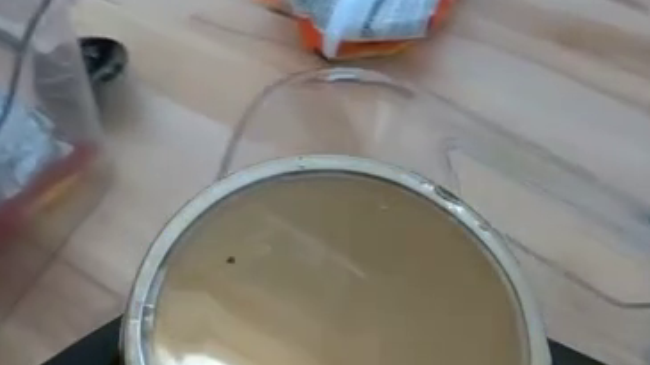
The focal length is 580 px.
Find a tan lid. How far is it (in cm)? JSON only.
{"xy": [337, 353], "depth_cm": 8.3}
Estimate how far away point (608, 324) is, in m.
0.233
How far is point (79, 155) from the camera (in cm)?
25.6
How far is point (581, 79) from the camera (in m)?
0.289
